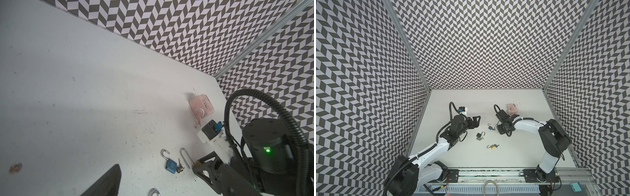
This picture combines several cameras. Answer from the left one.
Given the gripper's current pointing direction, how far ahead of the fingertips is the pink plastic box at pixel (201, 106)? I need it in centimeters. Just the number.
30.0
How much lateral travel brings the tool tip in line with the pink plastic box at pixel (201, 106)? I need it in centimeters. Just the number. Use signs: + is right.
+12.1
